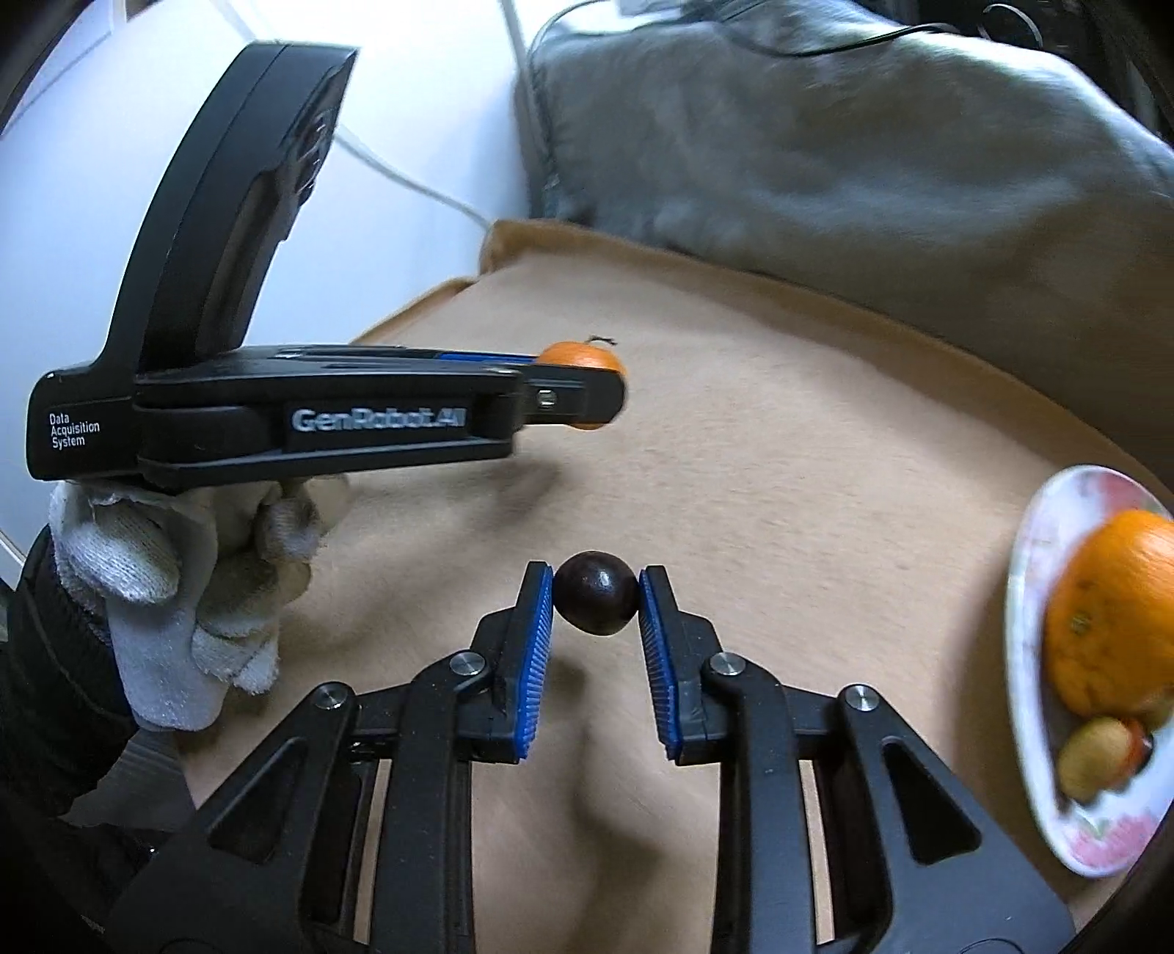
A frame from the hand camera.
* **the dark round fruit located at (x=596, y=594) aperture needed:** 23 mm
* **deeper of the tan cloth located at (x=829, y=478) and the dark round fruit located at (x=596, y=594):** the tan cloth
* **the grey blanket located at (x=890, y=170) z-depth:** 151 mm
